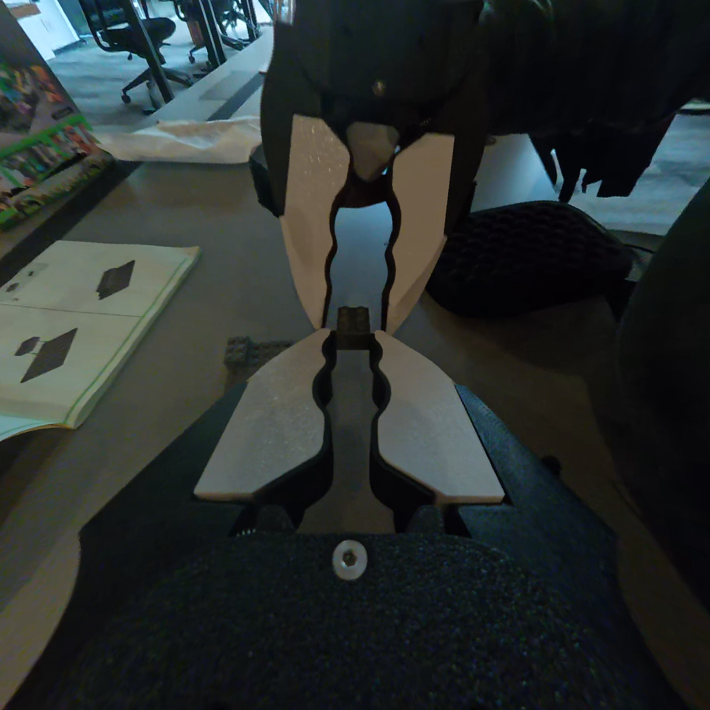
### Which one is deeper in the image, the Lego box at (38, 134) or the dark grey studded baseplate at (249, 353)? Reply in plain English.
Of the pair the dark grey studded baseplate at (249, 353) and the Lego box at (38, 134), the one farther out is the Lego box.

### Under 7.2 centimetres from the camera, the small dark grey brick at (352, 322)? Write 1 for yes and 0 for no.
0

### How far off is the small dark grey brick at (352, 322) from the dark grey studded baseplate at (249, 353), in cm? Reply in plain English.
The vector from the dark grey studded baseplate at (249, 353) to the small dark grey brick at (352, 322) has a length of 12.4 centimetres.

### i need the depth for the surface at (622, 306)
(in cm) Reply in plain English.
The z-distance from the camera to the surface at (622, 306) is 25.0 centimetres.

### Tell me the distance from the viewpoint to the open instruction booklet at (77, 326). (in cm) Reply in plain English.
From the lens, the open instruction booklet at (77, 326) is about 26.3 centimetres away.

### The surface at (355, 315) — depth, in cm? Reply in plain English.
In this image, the depth of the surface at (355, 315) is roughly 14.9 centimetres.

